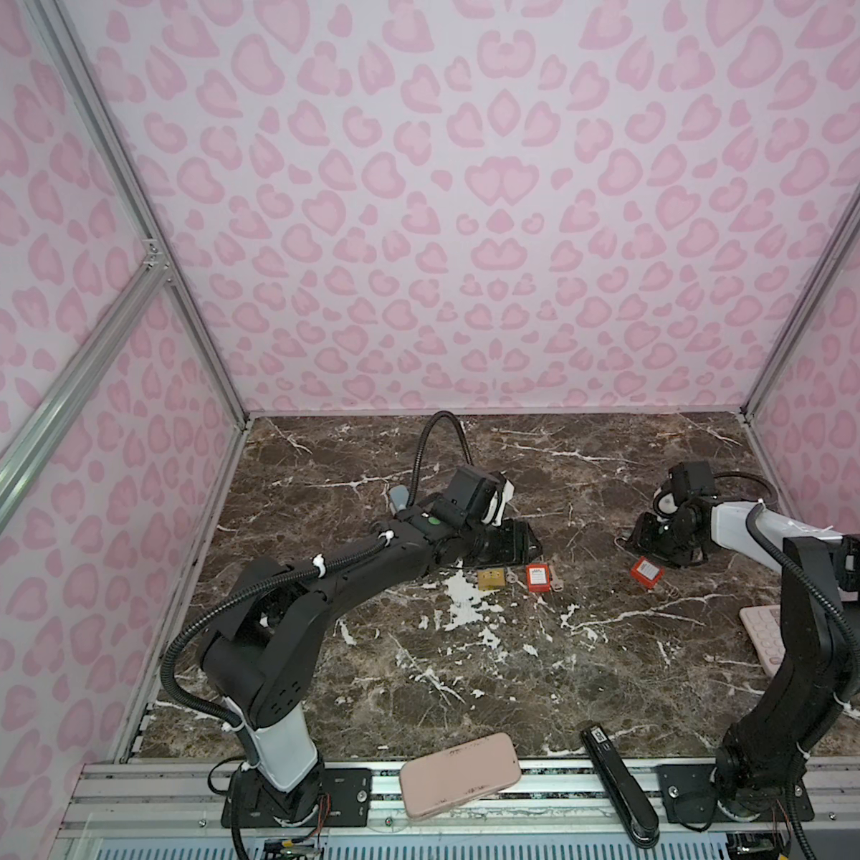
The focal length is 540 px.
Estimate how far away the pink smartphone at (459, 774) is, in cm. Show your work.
Edge pixels: (398, 795), (520, 754)
Real span ≈ 17.5 cm
Apparent span = sqrt((520 - 398)^2 + (795 - 754)^2) = 129 px
Distance = focal length * real span / apparent span = 540 * 17.5 / 129 = 73.3 cm
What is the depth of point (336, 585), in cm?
51.0
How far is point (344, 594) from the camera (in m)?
0.522
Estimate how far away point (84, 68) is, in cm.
73.9
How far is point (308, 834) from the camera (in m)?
0.715
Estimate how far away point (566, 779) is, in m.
0.769
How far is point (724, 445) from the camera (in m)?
1.171
